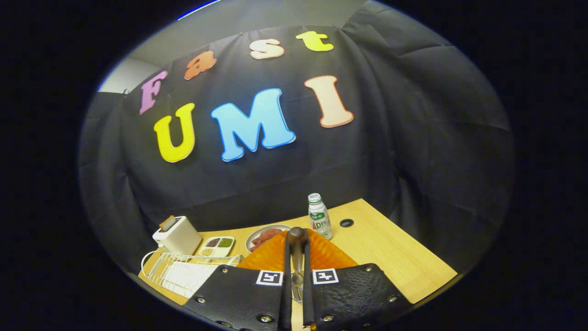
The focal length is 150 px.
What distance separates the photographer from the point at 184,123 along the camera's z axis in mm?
578

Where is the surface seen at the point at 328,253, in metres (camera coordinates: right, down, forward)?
(0.022, 0.070, 0.095)

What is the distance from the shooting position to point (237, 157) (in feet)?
2.099

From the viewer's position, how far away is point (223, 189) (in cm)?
65.8

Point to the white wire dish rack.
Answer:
(170, 271)

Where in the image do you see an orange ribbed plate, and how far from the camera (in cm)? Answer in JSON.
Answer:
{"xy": [268, 257], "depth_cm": 9.1}

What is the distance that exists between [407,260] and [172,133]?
113.7 cm

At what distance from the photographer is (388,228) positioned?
39.9cm

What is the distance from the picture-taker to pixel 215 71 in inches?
21.42

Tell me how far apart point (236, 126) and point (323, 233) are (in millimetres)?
606

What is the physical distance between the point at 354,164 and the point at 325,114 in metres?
0.302

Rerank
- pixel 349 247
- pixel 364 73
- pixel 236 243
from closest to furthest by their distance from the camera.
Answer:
pixel 349 247 → pixel 236 243 → pixel 364 73

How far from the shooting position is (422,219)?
0.487 m

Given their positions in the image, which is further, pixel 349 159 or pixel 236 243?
pixel 349 159

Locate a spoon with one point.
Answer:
(297, 257)

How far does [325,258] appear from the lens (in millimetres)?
89

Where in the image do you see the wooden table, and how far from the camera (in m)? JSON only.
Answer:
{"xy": [395, 257], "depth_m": 0.276}

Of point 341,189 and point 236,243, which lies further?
point 341,189

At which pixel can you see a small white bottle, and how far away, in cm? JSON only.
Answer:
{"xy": [319, 222], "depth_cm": 40.9}

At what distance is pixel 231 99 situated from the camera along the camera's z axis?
58.7 cm

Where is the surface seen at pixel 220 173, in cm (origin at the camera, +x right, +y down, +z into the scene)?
(-37.1, 1.1, 64.4)

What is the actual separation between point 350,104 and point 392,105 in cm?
21.8

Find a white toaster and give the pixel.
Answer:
(177, 236)
